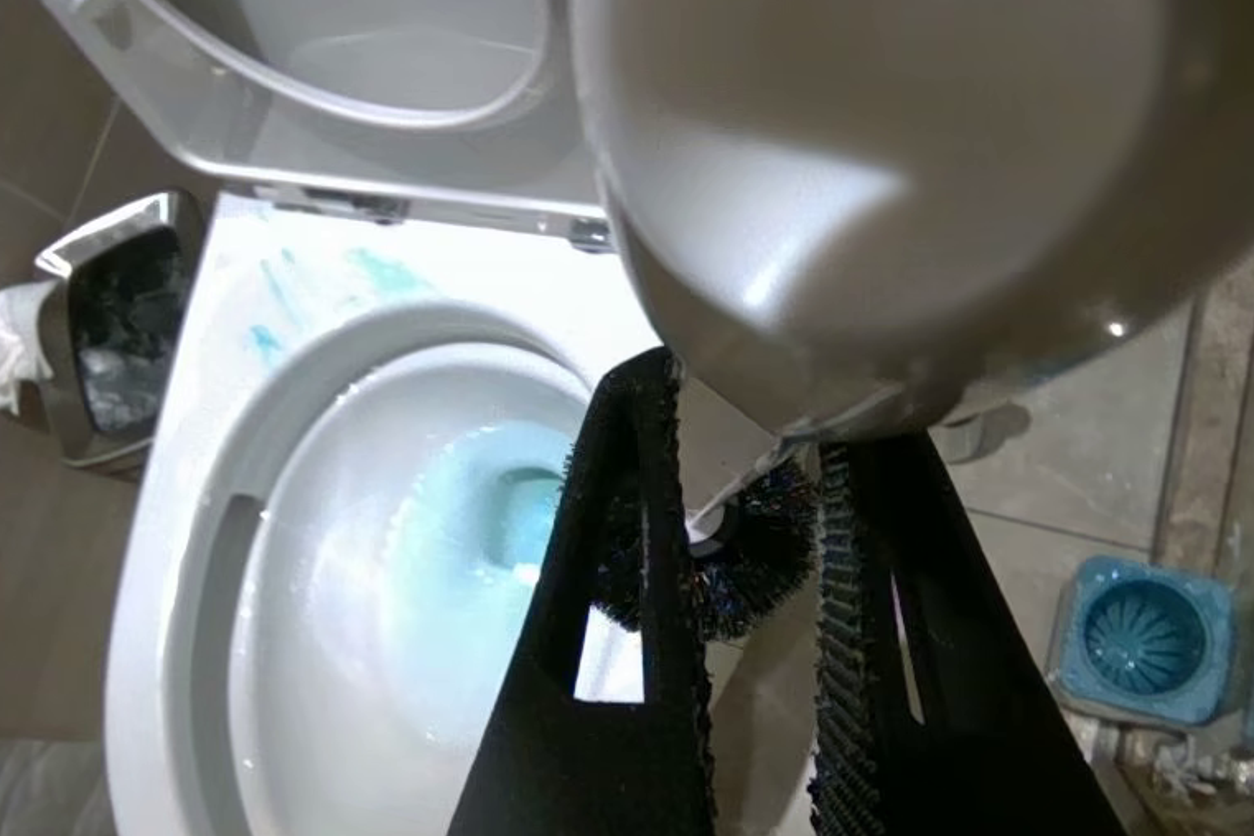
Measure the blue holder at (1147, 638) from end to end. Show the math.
Physical size ≈ 10.3 cm
Endpoints: (1131, 714), (1163, 569)
Size in the image = √((1163 - 1131)² + (714 - 569)²) = 148 px
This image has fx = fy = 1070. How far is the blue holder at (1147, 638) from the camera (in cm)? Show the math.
Distance from the camera = focal length × physical size / size in the image = 1070 × 10.3 / 148 = 74.5 cm
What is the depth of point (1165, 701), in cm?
72.2
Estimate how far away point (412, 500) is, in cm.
79.2
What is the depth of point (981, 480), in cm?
95.7
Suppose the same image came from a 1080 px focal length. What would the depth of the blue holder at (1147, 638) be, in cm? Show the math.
Distance from the camera = focal length × physical size / size in the image = 1080 × 10.3 / 148 = 75.2 cm
